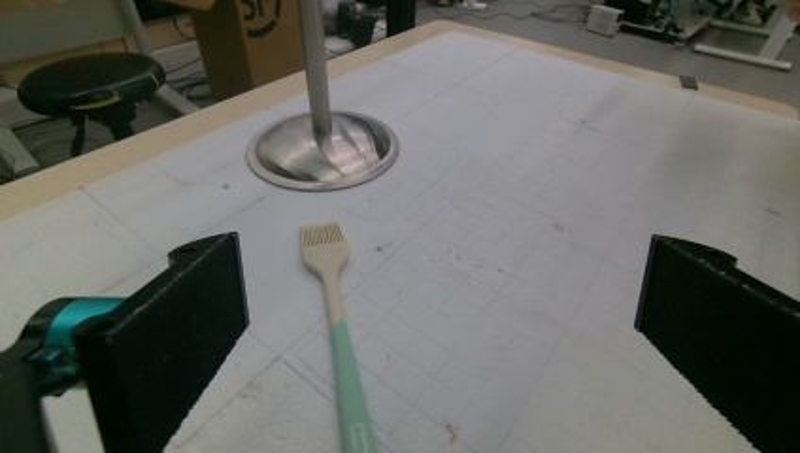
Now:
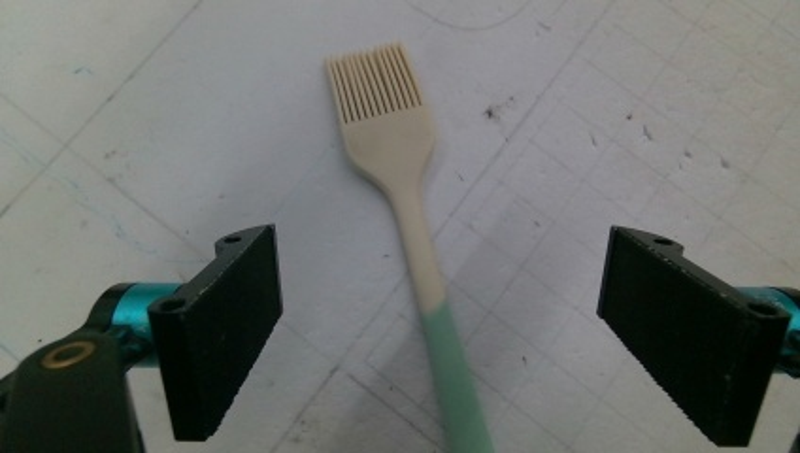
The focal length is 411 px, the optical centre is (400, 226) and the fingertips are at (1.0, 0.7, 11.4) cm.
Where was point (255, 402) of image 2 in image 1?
[223, 374]
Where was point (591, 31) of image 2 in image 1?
[430, 220]
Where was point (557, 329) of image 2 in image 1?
[409, 341]
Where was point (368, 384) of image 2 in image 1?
[295, 367]
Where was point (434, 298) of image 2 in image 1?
[338, 321]
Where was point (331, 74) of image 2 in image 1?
[301, 231]
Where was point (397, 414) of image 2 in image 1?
[309, 383]
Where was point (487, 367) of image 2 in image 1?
[366, 359]
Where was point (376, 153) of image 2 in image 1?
[318, 258]
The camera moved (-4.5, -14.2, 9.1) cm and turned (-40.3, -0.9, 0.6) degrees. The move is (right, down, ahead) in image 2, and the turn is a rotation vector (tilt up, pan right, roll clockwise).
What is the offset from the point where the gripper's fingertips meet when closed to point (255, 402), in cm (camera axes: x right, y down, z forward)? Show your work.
Match in image 1: (223, 374)
Lens distortion: small
Corrected for the turn = (223, 374) rotated by (40.3, 0.9, -0.6) degrees = (230, 74)
Disparity in y = 74 - 402 = -328 px
Pixels from centre = 74 - 226 = -152 px
Depth = (focal length × move down - pixels from centre × move ahead) / disparity = (411 × (-14.2) - (-152) × 9.1) / (-328) = (-5836.2 - (-1383.2)) / (-328) = -4453 / (-328) = 13.6 cm
Right of the camera = (x - centre x) × depth / focal length = (255 - 400) × 13.6 / 411 = -4.8 cm
Down from the camera = (y - centre y) × depth / focal length = (402 - 226) × 13.6 / 411 = 5.8 cm
Offset = (right, down, depth) - fingertips = (-4.8, 5.8, 13.6) - (1.0, 0.7, 11.4) = (-5.8, 5.1, 2.2) cm
Between the fingers? no
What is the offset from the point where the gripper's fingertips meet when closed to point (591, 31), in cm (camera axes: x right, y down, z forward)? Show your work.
Match in image 1: (430, 220)
Lens distortion: small
Corrected for the turn = (430, 220) rotated by (40.3, 0.9, -0.6) degrees = (446, -134)
Disparity in y = -134 - 31 = -165 px
Pixels from centre = -134 - 226 = -360 px
Depth = (focal length × move down - pixels from centre × move ahead) / disparity = (411 × (-14.2) - (-360) × 9.1) / (-165) = (-5836.2 - (-3276)) / (-165) = -2560.2 / (-165) = 15.5 cm
Right of the camera = (x - centre x) × depth / focal length = (591 - 400) × 15.5 / 411 = 7.2 cm
Down from the camera = (y - centre y) × depth / focal length = (31 - 226) × 15.5 / 411 = -7.4 cm
Offset = (right, down, depth) - fingertips = (7.2, -7.4, 15.5) - (1.0, 0.7, 11.4) = (6.2, -8.1, 4.1) cm
Between the fingers? no
